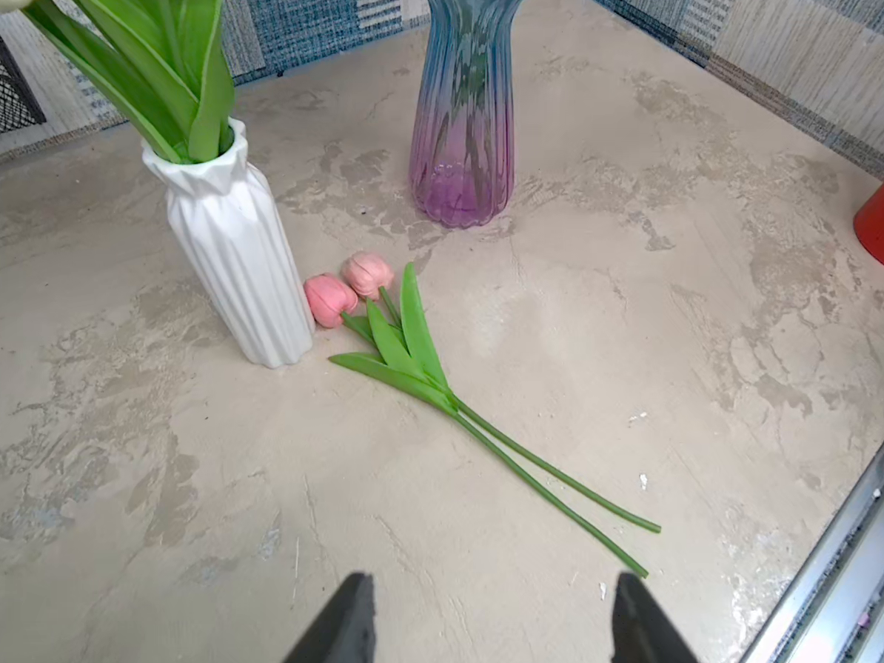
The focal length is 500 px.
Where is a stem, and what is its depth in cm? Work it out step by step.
Location: (458, 402)
Opposite edges: (456, 405), (656, 533)
Span in pixels = sqrt((656 - 456)^2 + (533 - 405)^2) = 237 px
Physical span: about 17.0 cm
Depth = focal length * physical span / span in pixels = 500 * 17.0 / 237 = 35.9 cm
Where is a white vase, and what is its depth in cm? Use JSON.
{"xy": [221, 211], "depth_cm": 27.6}
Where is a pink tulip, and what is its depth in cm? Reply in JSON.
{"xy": [330, 295], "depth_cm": 39.8}
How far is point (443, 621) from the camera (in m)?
0.311
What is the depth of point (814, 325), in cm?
47.6
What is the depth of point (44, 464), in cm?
34.1
